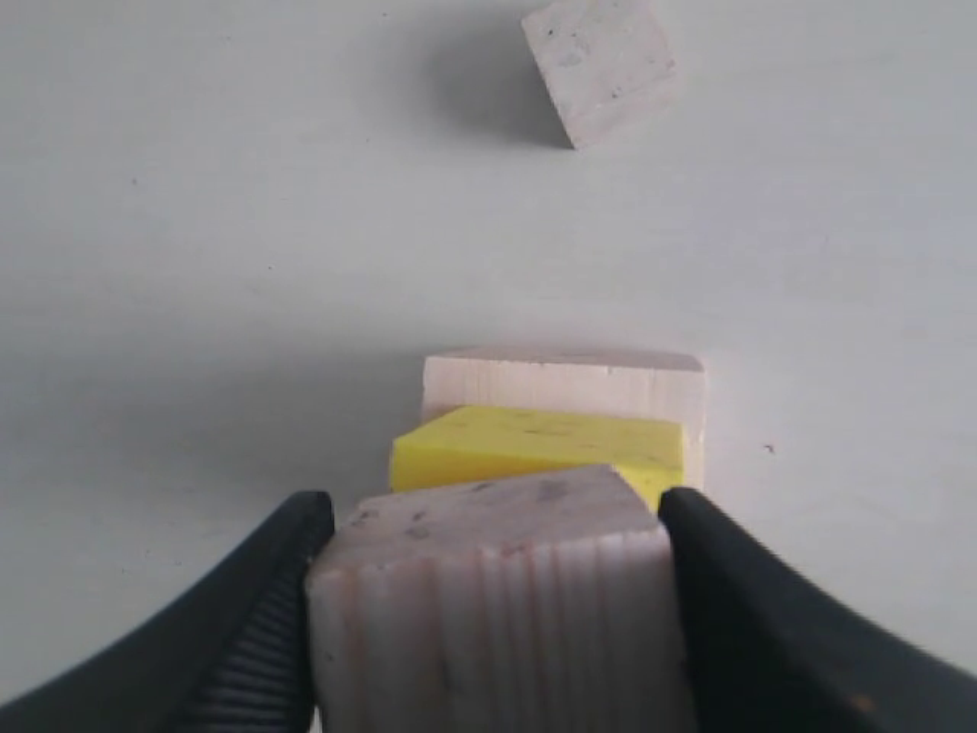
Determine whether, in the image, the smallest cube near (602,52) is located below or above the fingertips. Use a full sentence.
The smallest cube near (602,52) appears above the fingertips in the image.

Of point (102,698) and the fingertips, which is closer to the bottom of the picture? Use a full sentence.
Point (102,698) is closer to the bottom edge than the fingertips.

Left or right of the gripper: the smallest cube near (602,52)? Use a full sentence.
Relative to the gripper, the smallest cube near (602,52) is on the right.

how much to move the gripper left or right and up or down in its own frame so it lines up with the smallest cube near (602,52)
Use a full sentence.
In the gripper's own frame, pointing the fingers straight at the smallest cube near (602,52) calls for a shift of 3.8 centimeters to the right and 7.4 centimeters up.

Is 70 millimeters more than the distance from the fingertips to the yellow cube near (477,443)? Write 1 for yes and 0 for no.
1

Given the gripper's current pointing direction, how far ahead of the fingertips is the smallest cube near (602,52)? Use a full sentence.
Moving straight along its axis, the tool tip reaches the level of the smallest cube near (602,52) after 15.9 centimeters.

